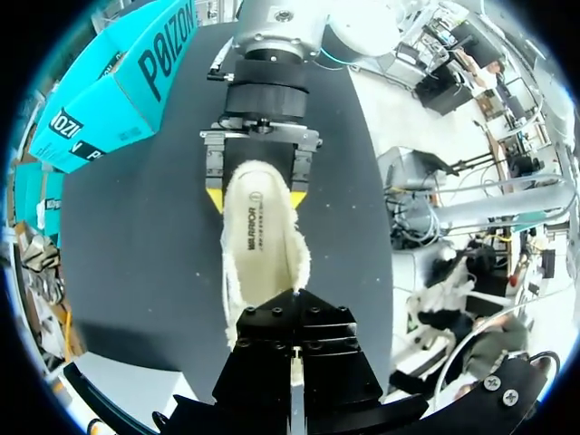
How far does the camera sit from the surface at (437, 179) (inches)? 33.9
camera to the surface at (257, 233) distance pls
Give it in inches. 8.8
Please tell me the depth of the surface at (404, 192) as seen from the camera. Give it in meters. 0.880
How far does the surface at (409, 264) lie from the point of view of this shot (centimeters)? 82.0
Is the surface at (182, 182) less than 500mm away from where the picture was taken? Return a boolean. true
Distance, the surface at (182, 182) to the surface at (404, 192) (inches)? 38.7
